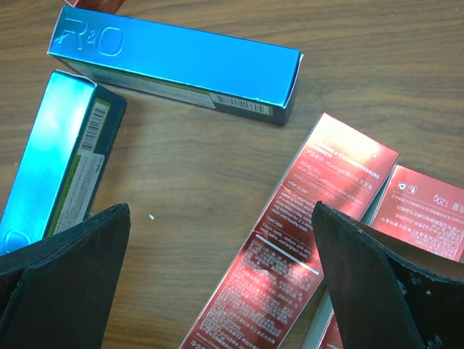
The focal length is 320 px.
Question: Would you mind estimating how wide the blue carton at (226, 73) is, in centimeters?
Answer: Approx. 5.5 cm.

Question: please estimate depth for the red carton at (340, 167)
Give it in centimeters.
Answer: Approx. 20.6 cm.

Question: Could you estimate how far the blue carton at (226, 73) is from the camera, in centimeters?
Answer: Approx. 21.5 cm.

